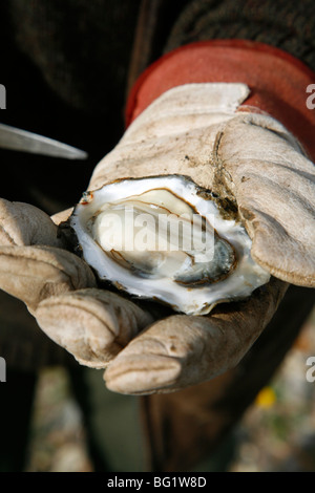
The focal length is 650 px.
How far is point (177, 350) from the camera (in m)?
0.24
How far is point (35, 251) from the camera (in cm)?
24.9
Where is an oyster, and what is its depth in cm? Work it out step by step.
Position in the image: (166, 242)
Edges: (76, 207), (265, 282)
Span in the image = √((265 − 76)² + (282 − 207)²) = 203 px
True span ≈ 9.3 cm
Distance = focal length × true span ÷ span in the image = 650 × 9.3 ÷ 203 = 29.8 cm
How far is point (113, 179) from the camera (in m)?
0.31
